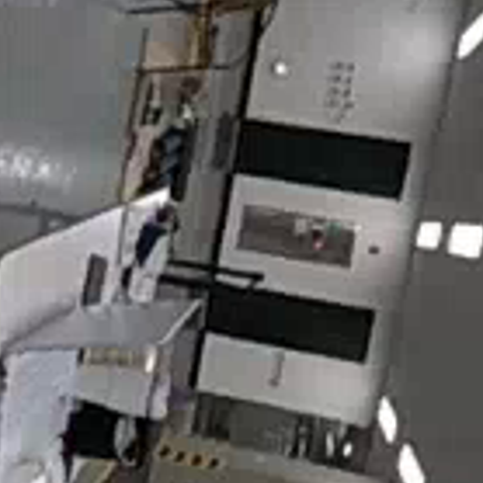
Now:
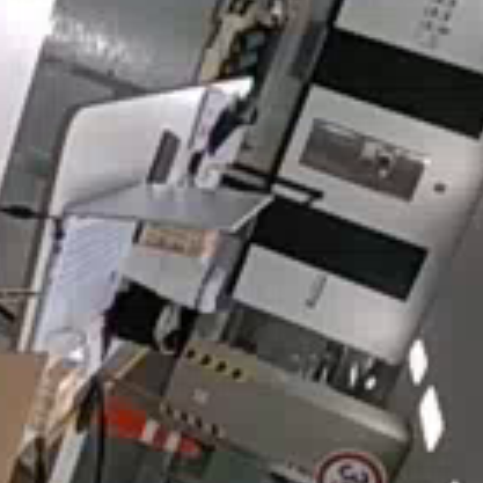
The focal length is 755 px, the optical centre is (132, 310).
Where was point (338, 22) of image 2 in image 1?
[248, 113]
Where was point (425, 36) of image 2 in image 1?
[332, 113]
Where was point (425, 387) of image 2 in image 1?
[400, 445]
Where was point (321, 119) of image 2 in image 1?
[250, 205]
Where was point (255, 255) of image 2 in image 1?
[211, 343]
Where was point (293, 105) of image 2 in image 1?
[221, 196]
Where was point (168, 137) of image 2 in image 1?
[95, 260]
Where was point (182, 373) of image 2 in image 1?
[159, 473]
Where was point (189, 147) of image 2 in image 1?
[118, 264]
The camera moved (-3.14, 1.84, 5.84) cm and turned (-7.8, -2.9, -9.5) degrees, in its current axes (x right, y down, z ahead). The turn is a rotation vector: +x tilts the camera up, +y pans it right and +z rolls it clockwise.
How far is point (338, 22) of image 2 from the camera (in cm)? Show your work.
Match in image 1: (248, 113)
Lens distortion: small
Corrected for the turn = (248, 113) rotated by (7.8, 2.9, 9.5) degrees = (335, 23)
Shift in x = 335 - 338 = -3 px, too small to triangulate
Estimated depth ≈ 974.1 cm
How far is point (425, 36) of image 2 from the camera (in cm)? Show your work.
Match in image 1: (332, 113)
Lens distortion: small
Corrected for the turn = (332, 113) rotated by (7.8, 2.9, 9.5) degrees = (424, 37)
Shift in x = 424 - 425 = -1 px, too small to triangulate
Estimated depth ≈ 944.3 cm
